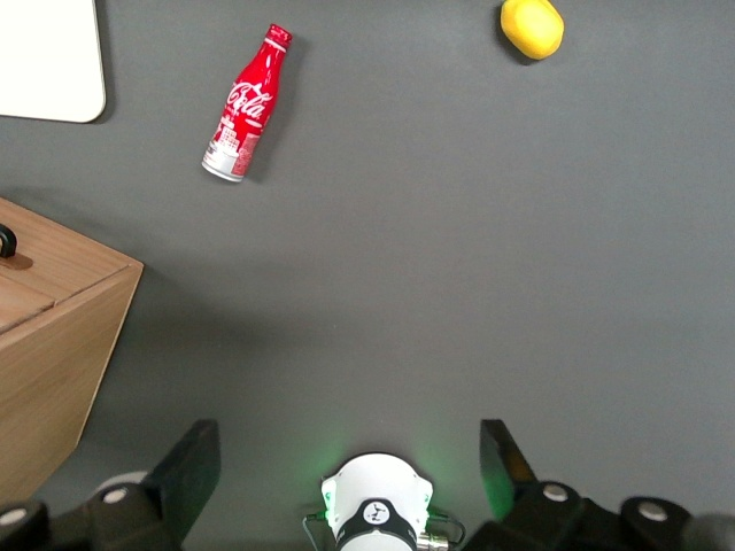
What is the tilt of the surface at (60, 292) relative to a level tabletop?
approx. 88 deg

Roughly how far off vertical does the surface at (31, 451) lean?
approx. 0 deg

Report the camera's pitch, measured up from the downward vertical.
approx. 19 deg

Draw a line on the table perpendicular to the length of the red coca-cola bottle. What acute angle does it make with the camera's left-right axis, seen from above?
approx. 27 deg

